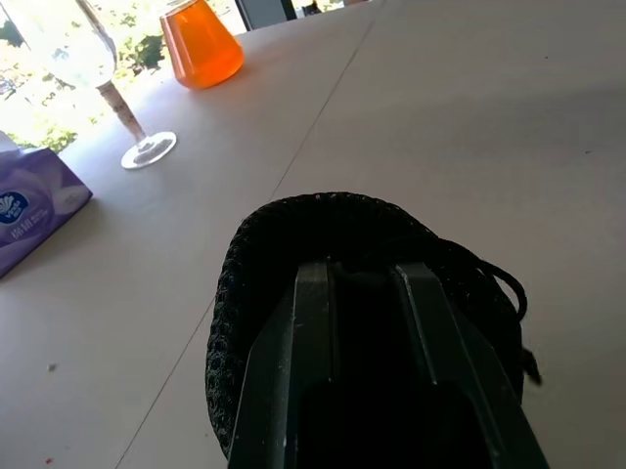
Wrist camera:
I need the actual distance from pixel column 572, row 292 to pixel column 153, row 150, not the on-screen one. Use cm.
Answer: 39.6 cm
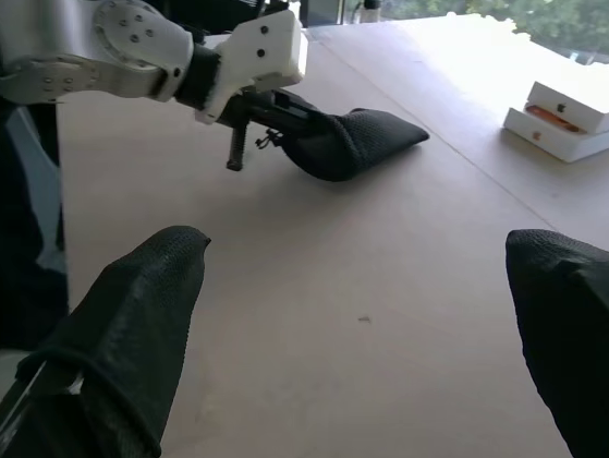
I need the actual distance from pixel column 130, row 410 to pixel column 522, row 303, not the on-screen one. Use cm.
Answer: 7.6 cm
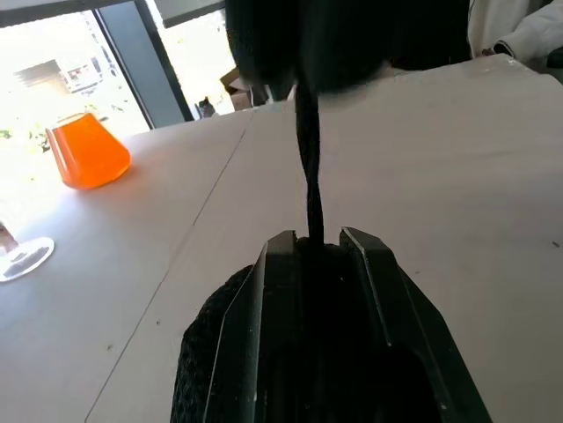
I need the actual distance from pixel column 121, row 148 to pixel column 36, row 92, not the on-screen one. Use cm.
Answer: 11.9 cm
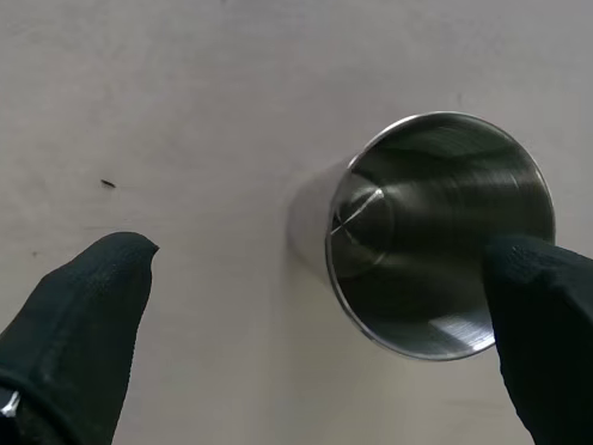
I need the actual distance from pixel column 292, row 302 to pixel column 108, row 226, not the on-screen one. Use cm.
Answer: 7.7 cm
